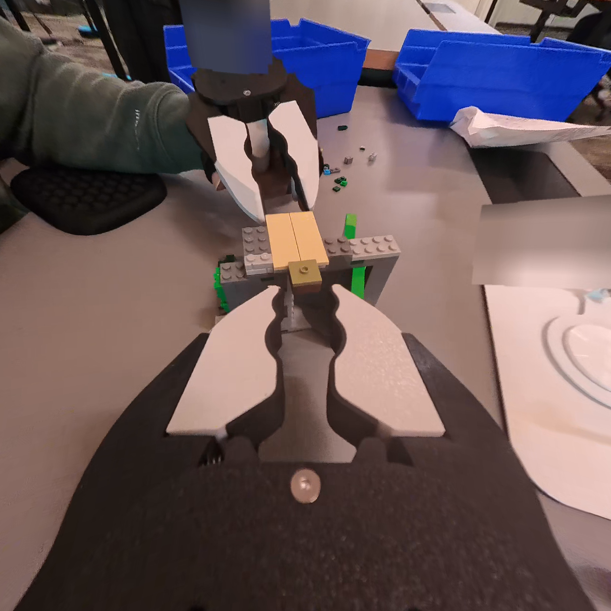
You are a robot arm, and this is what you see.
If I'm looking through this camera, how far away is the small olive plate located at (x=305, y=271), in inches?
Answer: 5.4 inches or so.
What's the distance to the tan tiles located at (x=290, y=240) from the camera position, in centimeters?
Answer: The camera is 15.8 centimeters from the tan tiles located at (x=290, y=240).
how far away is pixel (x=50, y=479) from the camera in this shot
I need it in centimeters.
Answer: Maybe 15.4 centimeters.
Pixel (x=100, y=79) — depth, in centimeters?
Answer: Estimated at 27.7 centimeters.
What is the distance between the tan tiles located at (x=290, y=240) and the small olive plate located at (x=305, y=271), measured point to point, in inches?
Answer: Roughly 1.2 inches.
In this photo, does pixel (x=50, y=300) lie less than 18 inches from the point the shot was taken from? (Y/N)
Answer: Y
